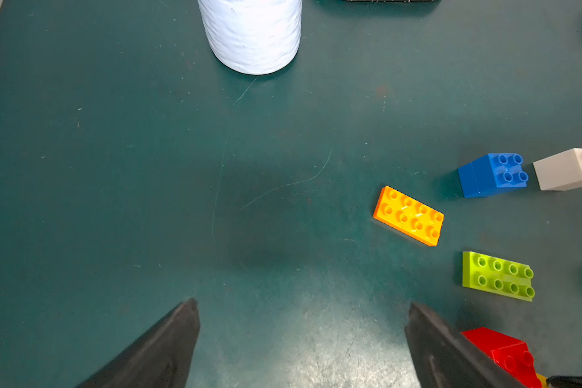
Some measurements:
> When the orange brick @ (400, 211) and the green brick @ (492, 274) are slid together sideways, which edge of the orange brick @ (400, 211) makes contact, right or left?
right
> Which would be the incorrect pick if the instruction was 'take the one on the right in this view', the orange brick @ (400, 211) or the green brick @ (492, 274)?
the orange brick
